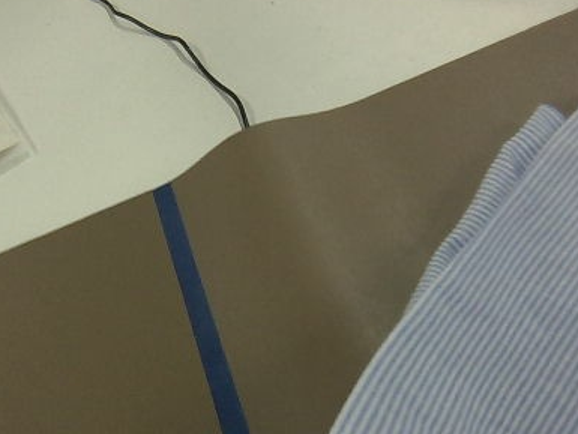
Please compare point (457,233) and point (8,215) and say which is nearer to the camera. -> point (457,233)
Not the pixel distance, the real one: how far is point (542,137) from point (8,215)? (Unit: mm) -> 373
What distance is point (542,137) from the camera at? (Unit: mm) -> 298
what is distance of point (176,65) to the camera
(Unit: mm) -> 566
Is point (449,268) out past 500mm from the camera? -> No
